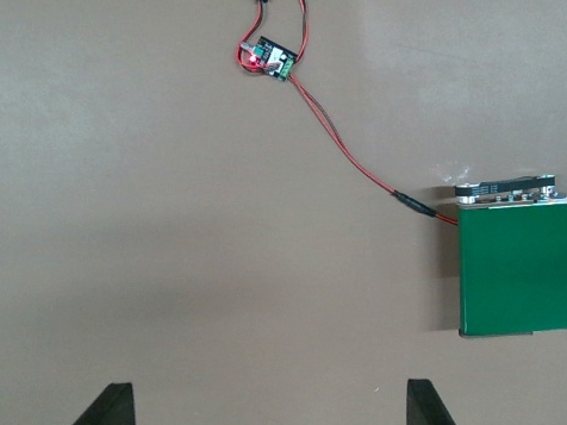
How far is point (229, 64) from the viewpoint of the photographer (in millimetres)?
558

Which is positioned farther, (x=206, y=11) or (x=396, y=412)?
(x=396, y=412)

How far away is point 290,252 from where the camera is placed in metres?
0.592

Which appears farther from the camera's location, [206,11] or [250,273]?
[250,273]

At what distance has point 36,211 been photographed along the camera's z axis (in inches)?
23.76

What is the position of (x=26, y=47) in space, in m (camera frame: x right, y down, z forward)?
(-0.310, -0.200, 0.569)

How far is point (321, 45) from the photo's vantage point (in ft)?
1.798

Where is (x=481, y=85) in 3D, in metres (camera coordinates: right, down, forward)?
(0.238, -0.153, 0.543)

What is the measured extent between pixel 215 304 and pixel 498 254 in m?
0.354

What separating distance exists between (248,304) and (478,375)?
323 mm

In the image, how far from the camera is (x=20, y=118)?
1.919 ft

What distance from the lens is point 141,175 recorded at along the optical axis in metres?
0.588

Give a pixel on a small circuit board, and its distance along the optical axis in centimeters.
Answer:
(272, 58), 54.4 centimeters

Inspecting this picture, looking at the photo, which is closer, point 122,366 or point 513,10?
point 513,10

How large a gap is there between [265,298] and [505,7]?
1.503ft

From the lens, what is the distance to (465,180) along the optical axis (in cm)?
56.3

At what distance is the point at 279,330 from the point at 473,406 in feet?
0.936

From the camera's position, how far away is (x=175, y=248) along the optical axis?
60.0cm
